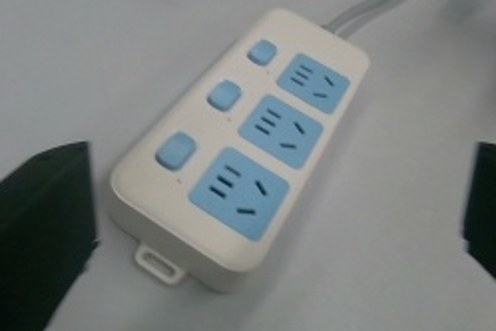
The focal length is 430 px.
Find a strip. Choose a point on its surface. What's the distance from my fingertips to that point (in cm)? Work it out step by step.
Where the fingertips would meet: pixel (278, 162), depth ≈ 11.4 cm
Strip: pixel (244, 150), depth ≈ 19.9 cm
Forward = object depth - fingertip depth = 19.9 - 11.4 = 8.5 cm
Right of the fingertips ≈ -0.8 cm
Down from the fingertips ≈ 0.0 cm
Total distance = √(forward² + right² + down²) = √(8.5² + (-0.8)² + 0.0²) = 8.5 cm
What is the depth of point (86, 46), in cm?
25.6
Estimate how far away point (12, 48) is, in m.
0.24
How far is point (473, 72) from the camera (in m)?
0.33
